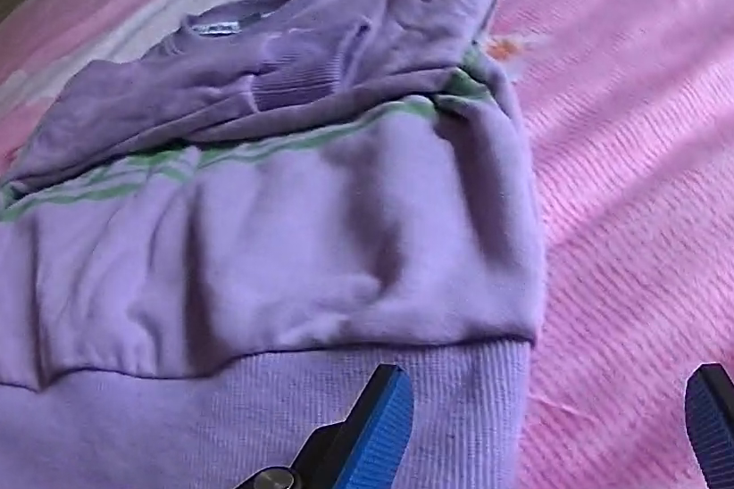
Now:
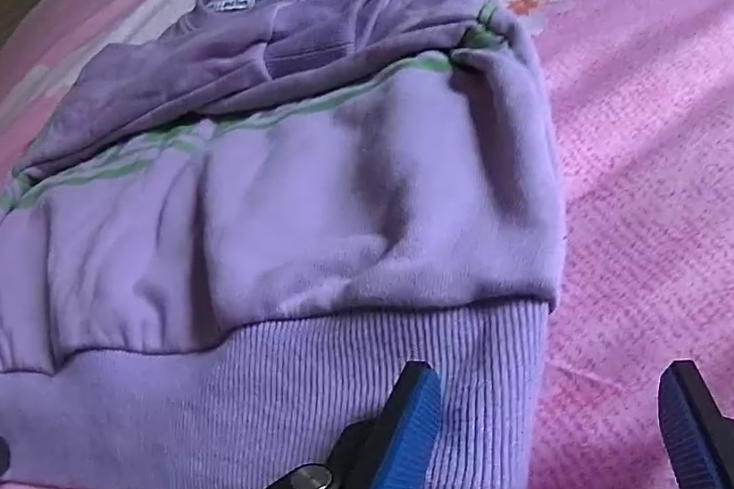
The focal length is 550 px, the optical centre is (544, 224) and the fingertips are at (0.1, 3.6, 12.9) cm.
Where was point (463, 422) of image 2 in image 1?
[456, 449]
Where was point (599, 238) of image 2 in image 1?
[575, 283]
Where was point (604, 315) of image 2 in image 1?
[580, 353]
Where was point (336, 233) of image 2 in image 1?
[331, 271]
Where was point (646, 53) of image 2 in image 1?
[621, 105]
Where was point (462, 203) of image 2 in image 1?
[451, 248]
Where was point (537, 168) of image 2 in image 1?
[520, 217]
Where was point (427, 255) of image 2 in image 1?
[420, 297]
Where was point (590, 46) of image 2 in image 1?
[568, 96]
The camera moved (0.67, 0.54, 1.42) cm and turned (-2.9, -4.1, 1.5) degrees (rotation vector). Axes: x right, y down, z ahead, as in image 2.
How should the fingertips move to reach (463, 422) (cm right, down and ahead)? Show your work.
Match in image 1: (456, 449)
Lens distortion: significant, but it mostly cancels in the depth
Without the rotation = (456, 449) rotated by (2.9, 4.1, -1.5) degrees = (503, 417)
Parallax in x = 503 - 463 = 40 px
Pixels from centre = 503 - 544 = -41 px
Depth = (focal length * move right - pixels from centre * move ahead) / parallax = (550 * 0.67 - (-41) * 1.42) / 40 = (368.5 - (-58.22)) / 40 = 426.72 / 40 = 10.7 cm
Right of the camera ≈ -1.7 cm
Down from the camera ≈ 4.1 cm
Offset = (right, down, depth) - fingertips = (-1.7, 4.1, 10.7) - (0.1, 3.6, 12.9) = (-1.8, 0.5, -2.2) cm
Would closing now pinch that exact spot? yes
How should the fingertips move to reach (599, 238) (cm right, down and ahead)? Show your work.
Match in image 1: (575, 283)
Lens distortion: small
Without the rotation = (575, 283) rotated by (2.9, 4.1, -1.5) degrees = (616, 254)
Parallax in x = 616 - 599 = 17 px
Pixels from centre = 616 - 544 = 72 px
Depth = (focal length * move right - pixels from centre * move ahead) / parallax = (550 * 0.67 - 72 * 1.42) / 17 = (368.5 - 102.24) / 17 = 266.26 / 17 = 15.7 cm
Right of the camera = (x - centre x) * depth / focal length = (599 - 544) * 15.7 / 550 = 1.6 cm
Down from the camera = (y - centre y) * depth / focal length = (238 - 224) * 15.7 / 550 = 0.4 cm
Offset = (right, down, depth) - fingertips = (1.6, 0.4, 15.7) - (0.1, 3.6, 12.9) = (1.5, -3.2, 2.8) cm
Would closing now pinch that exact spot? no
